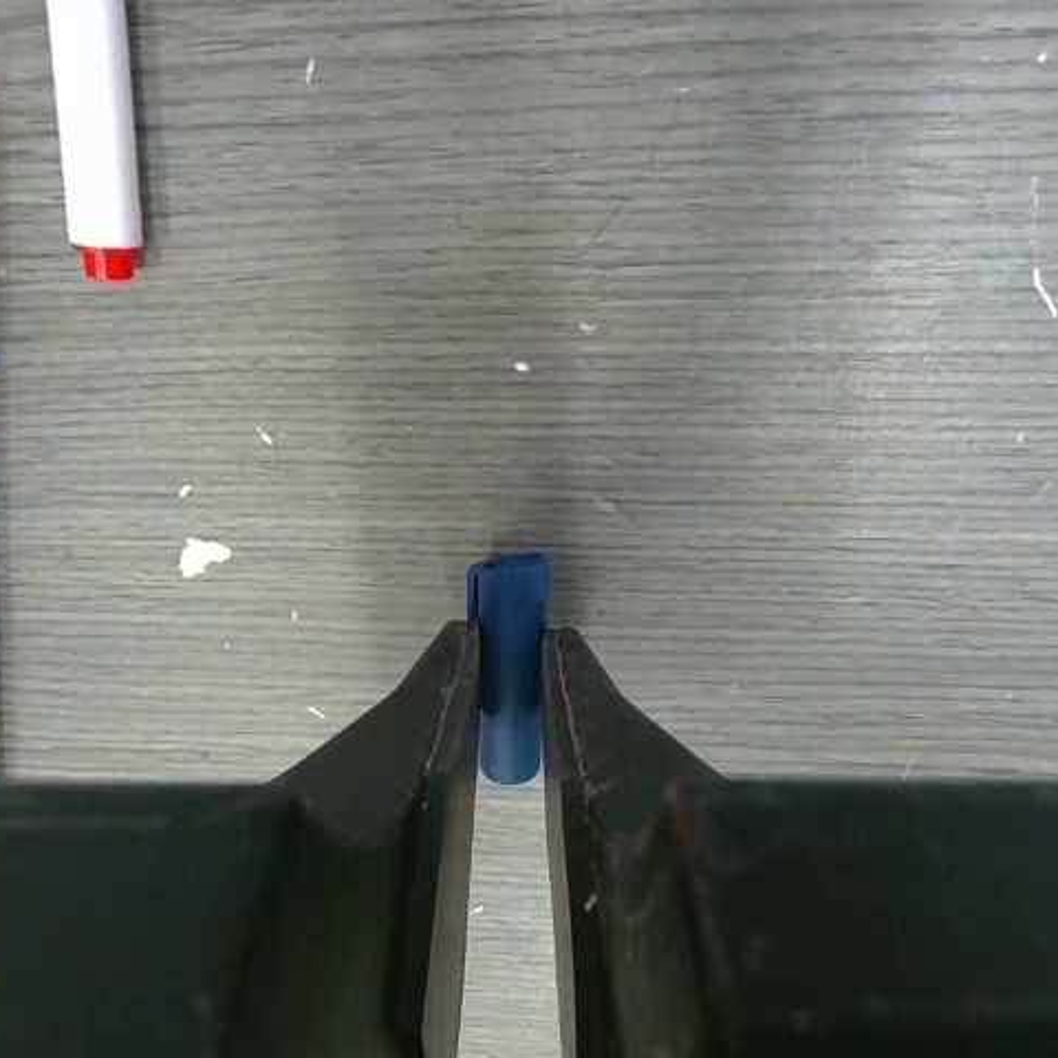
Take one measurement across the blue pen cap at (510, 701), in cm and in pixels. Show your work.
Physical span ≈ 4.0 cm
Opposite edges: (510, 554), (510, 783)
Apparent span = 783 - 554 = 229 px
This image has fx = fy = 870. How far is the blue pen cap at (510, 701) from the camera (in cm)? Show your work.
Distance from the camera = focal length * physical span / apparent span = 870 * 4.0 / 229 = 15.2 cm
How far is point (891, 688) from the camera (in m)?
0.156
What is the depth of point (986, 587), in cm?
14.6
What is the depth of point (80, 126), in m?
0.119
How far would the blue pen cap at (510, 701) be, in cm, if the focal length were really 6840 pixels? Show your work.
Distance from the camera = focal length * physical span / apparent span = 6840 * 4.0 / 229 = 119.5 cm
